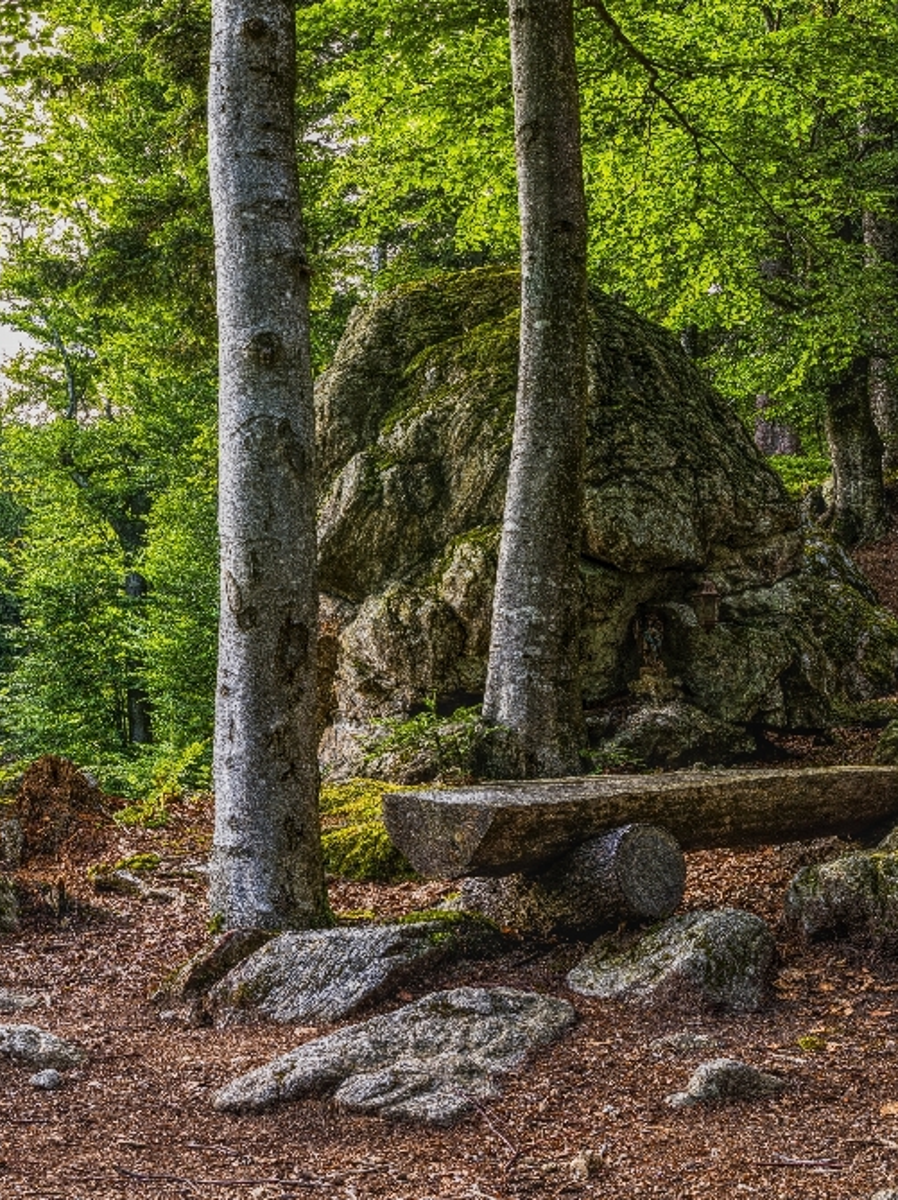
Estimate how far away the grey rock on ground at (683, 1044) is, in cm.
412.9
